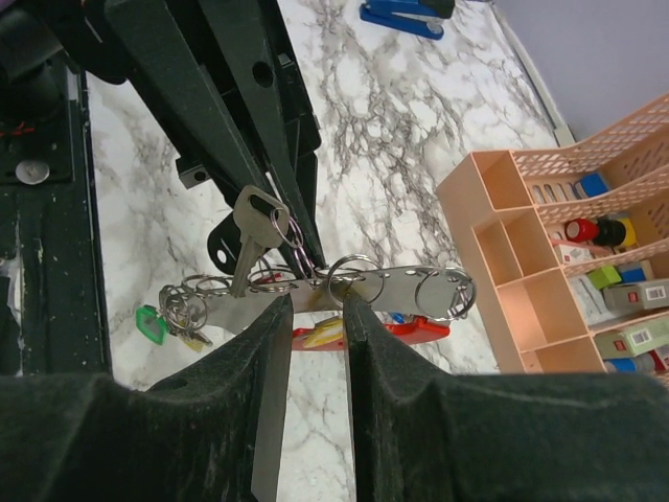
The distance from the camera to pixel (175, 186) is 46.9 cm.
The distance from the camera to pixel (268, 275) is 17.7 cm.
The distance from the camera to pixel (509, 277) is 50.5 cm.
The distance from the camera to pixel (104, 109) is 48.0 cm.
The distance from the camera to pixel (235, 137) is 16.0 cm.
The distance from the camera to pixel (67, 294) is 39.6 cm.
